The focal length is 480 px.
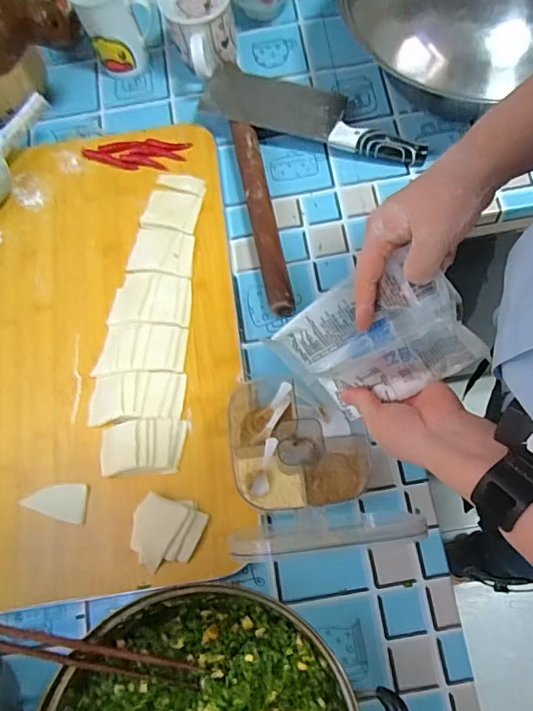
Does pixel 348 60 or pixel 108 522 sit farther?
pixel 348 60

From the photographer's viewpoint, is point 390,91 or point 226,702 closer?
point 226,702

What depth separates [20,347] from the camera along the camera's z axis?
615 mm

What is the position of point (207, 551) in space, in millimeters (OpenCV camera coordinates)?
(-58, 206, 477)

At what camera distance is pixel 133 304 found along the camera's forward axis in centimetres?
60.8

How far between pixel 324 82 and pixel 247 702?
0.76 meters

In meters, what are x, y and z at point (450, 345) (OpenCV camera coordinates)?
(0.144, -0.003, 0.364)

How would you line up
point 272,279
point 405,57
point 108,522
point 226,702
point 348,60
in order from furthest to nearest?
point 348,60, point 405,57, point 272,279, point 108,522, point 226,702

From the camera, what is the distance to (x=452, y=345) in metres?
0.36

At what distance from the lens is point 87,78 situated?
2.636ft

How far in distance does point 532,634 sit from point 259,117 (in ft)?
3.73

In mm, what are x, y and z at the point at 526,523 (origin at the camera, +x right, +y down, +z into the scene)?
(171, 112, 282)

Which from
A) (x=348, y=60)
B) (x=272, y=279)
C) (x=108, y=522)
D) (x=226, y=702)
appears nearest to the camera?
(x=226, y=702)

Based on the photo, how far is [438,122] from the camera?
68.4 centimetres

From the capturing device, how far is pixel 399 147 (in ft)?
2.14

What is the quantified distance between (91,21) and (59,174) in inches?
7.57

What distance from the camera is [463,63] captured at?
1.900 feet

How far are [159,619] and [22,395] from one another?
300 millimetres

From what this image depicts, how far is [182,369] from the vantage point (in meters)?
0.57

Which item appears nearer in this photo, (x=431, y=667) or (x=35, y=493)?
(x=431, y=667)

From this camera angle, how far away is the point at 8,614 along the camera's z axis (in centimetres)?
49.6

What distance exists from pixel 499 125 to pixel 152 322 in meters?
0.40

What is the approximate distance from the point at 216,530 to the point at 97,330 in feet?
0.92
